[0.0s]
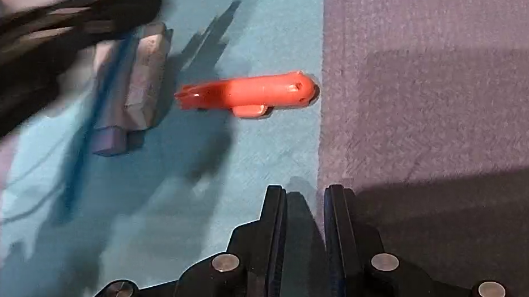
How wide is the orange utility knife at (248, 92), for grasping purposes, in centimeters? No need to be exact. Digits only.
2
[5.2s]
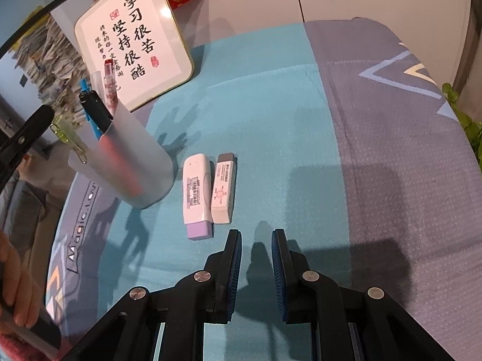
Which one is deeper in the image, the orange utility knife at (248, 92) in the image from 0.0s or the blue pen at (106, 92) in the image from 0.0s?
blue pen
